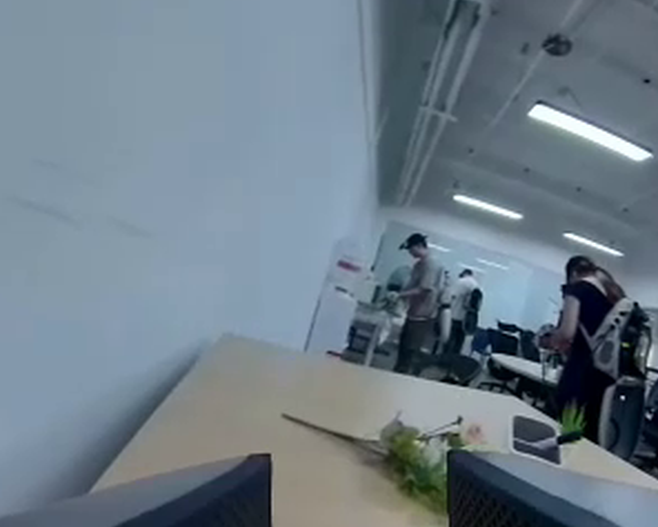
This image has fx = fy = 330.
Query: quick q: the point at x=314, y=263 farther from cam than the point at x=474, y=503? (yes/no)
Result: yes
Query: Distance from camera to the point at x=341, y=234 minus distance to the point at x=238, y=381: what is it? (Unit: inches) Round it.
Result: about 91 inches
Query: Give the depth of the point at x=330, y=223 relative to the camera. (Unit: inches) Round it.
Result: about 90 inches
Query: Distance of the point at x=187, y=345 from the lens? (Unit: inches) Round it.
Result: about 31 inches
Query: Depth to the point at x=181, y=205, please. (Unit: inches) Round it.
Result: about 25 inches
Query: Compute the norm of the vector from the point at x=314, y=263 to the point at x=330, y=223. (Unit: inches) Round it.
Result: about 13 inches
